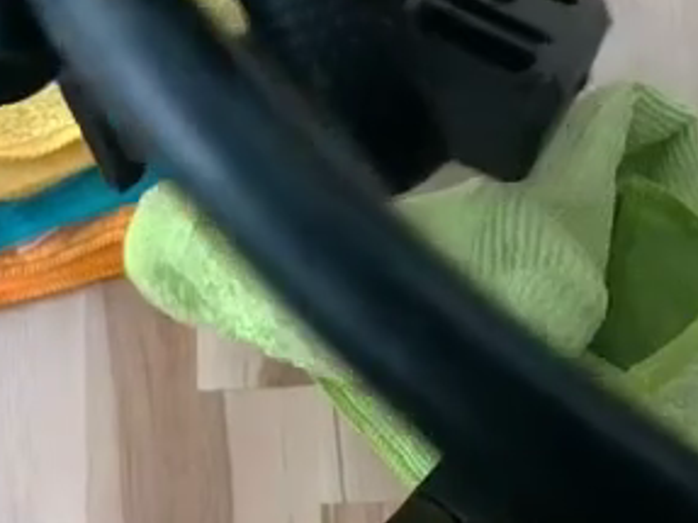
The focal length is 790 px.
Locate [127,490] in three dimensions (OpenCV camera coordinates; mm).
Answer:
(-79, 83, 298)

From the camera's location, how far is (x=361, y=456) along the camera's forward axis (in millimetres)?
273

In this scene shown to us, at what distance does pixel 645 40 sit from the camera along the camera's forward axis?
26.2 cm

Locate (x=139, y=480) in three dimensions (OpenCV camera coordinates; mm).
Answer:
(-74, 79, 297)

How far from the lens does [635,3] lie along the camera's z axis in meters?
0.264

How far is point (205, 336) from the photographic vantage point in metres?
0.297

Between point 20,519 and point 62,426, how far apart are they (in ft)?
0.123

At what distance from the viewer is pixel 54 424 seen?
0.310 meters

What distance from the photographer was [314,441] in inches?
10.98

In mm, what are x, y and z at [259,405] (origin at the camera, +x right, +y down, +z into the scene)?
(-31, 51, 287)

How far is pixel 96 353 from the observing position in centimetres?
30.9

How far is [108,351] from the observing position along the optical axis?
0.308m

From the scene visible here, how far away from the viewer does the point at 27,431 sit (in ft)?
1.027

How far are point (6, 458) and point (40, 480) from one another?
0.65 inches
